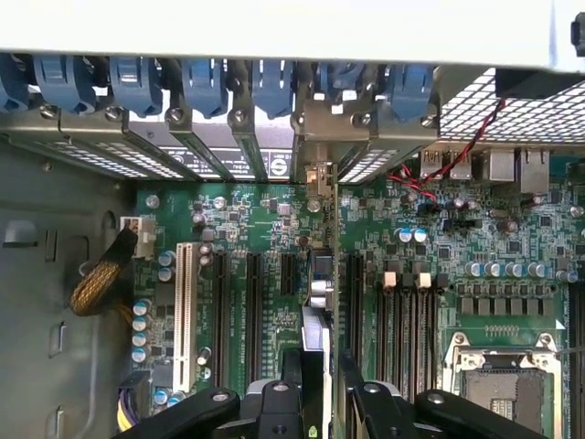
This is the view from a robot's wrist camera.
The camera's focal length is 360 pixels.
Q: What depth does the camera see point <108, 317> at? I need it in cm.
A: 20.2 centimeters
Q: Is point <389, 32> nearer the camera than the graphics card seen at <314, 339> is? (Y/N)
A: Y
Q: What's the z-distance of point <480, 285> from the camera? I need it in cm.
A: 22.6 centimeters
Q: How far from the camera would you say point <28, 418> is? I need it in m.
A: 0.142 meters
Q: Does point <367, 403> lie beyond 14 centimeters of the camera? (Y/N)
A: N
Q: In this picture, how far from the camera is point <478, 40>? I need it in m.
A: 0.075 meters
